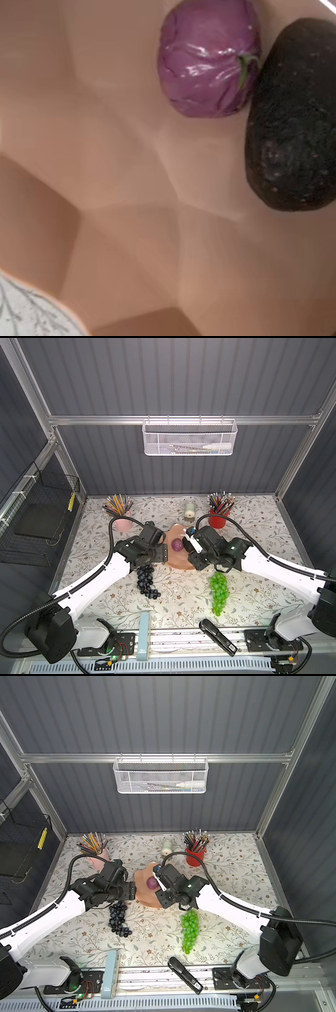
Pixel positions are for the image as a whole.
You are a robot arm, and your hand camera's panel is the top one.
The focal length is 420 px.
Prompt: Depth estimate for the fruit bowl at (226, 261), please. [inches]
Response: 8.8 inches or so.

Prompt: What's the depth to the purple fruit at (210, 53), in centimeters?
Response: That's 19.9 centimeters.

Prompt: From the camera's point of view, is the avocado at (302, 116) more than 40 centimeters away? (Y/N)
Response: N

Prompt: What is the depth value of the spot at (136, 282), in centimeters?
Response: Depth: 20.7 centimeters.

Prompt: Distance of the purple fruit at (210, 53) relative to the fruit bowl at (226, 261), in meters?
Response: About 0.099 meters.

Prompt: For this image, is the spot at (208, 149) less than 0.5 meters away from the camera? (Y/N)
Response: Y

